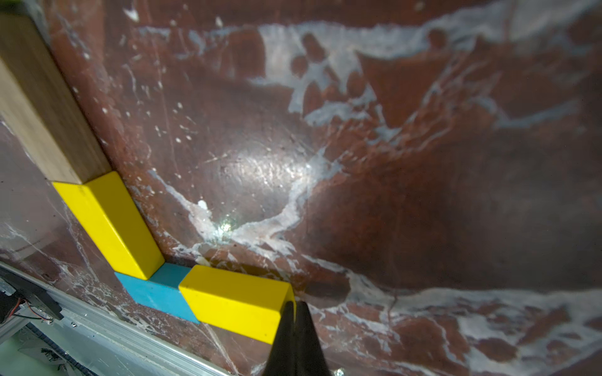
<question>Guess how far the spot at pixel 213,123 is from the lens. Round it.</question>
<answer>7 centimeters.</answer>
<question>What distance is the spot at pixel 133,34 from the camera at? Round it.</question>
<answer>7 centimeters.</answer>
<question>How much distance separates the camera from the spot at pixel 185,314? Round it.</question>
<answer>13 centimeters.</answer>
